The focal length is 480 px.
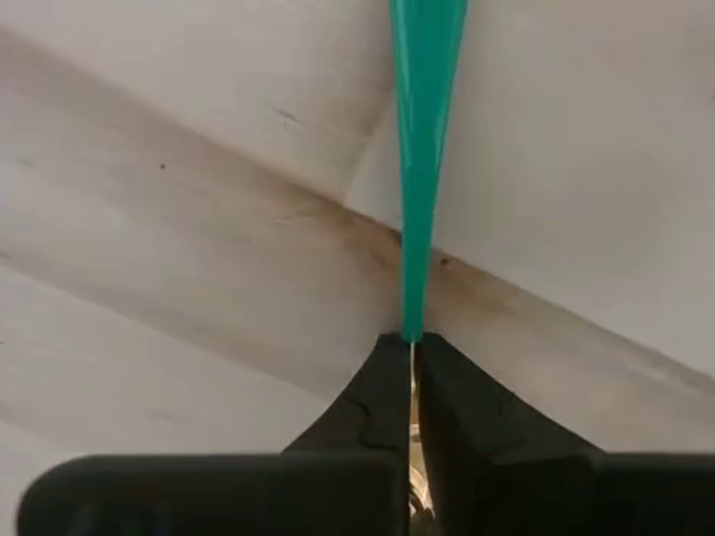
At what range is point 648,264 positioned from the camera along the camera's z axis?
0.337ft

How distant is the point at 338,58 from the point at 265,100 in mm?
16

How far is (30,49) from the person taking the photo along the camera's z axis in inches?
3.72

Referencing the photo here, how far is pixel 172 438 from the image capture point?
0.129m

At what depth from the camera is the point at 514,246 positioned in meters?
0.103

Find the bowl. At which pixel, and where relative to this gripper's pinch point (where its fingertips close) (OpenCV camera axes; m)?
(410, 322), offset (-0.002, -0.007, -0.004)

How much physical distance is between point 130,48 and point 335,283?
0.203 ft

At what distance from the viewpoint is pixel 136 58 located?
0.309 feet

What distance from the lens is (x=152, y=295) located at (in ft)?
0.371

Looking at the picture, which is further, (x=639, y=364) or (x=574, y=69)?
(x=639, y=364)

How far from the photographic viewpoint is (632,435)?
120mm

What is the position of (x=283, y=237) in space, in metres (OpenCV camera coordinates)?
(-0.016, -0.007, 0.106)

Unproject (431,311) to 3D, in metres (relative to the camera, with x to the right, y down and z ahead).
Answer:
(0.017, 0.010, 0.111)

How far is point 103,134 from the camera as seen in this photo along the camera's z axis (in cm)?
10.0

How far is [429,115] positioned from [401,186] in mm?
15

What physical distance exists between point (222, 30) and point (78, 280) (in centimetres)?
6.5

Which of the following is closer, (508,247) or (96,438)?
(508,247)
